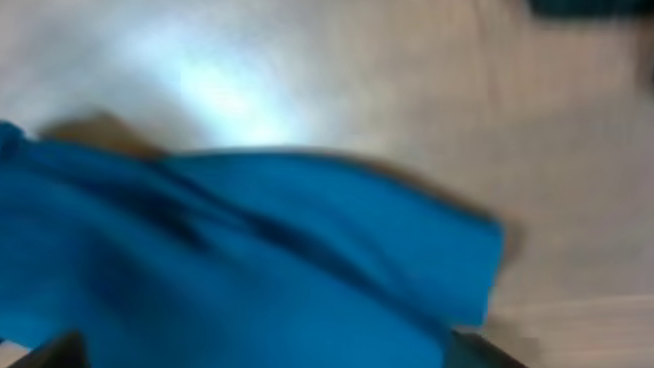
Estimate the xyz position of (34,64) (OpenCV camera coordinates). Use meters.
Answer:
(-0.283, -0.115, 0.472)

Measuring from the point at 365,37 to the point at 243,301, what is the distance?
0.676 feet

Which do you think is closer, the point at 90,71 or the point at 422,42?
the point at 422,42

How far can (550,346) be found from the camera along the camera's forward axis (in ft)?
1.109

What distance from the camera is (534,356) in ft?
1.126

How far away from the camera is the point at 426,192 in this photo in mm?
348

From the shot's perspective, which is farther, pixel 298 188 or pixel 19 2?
pixel 19 2

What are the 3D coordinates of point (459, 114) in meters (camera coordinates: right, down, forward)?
(0.081, -0.043, 0.329)

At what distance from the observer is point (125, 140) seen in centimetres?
44.4

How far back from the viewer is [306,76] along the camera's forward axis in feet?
1.193

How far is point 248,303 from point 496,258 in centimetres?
17.4

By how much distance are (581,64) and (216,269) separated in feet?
0.891

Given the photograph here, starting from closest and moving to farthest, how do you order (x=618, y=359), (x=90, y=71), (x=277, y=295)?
(x=618, y=359) → (x=277, y=295) → (x=90, y=71)

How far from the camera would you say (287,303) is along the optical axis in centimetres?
37.8

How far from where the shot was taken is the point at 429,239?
0.343m

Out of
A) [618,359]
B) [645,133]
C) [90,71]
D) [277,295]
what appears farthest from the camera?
[90,71]

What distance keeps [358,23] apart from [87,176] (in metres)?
0.252

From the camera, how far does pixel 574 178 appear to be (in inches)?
12.29

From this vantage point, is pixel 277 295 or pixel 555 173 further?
pixel 277 295

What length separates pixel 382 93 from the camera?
0.345 m

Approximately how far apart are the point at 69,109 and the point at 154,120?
105 millimetres

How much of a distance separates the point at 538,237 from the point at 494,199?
33mm

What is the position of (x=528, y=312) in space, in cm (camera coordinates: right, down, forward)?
(12.5, 8.0, 33.9)
